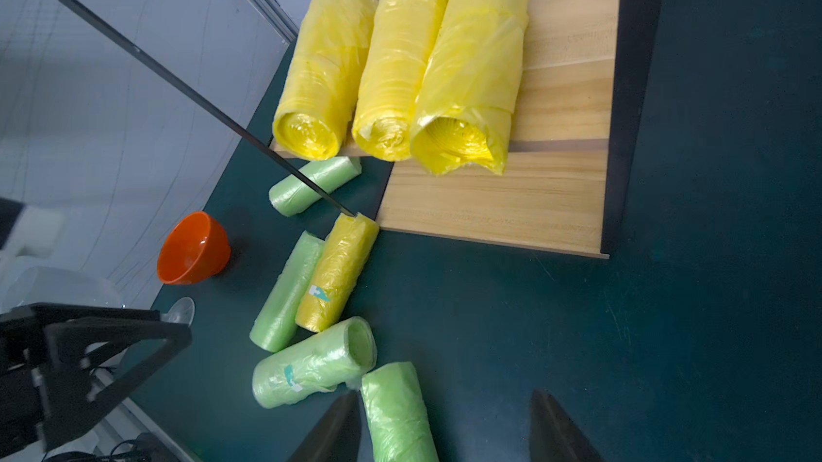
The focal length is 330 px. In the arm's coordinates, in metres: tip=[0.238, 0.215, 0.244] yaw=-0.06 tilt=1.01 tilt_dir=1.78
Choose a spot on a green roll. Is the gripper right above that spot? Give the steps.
Green roll: at (399, 437)
Where the gripper would land: (544, 421)
Offset right in the picture ≈ -0.114 m
Offset up in the picture ≈ -0.013 m
Picture right, in the arm's axes = (cos(yaw), sin(yaw)) = (cos(-0.06), sin(-0.06)) = (0.998, -0.060)
Picture up, in the arm's axes = (-sin(yaw), cos(yaw)) = (0.060, 0.998)
Move = offset right · picture right + offset up · picture up = -0.114 · (0.998, -0.060) + (-0.013) · (0.060, 0.998) = (-0.115, -0.006) m
New position = tip + move = (0.238, 0.215) + (-0.115, -0.006) = (0.123, 0.209) m
Distance to move = √((-0.115)² + (-0.006)²) = 0.115 m
Lined up (within 0.02 m)? 0.115 ≥ 0.02, so no
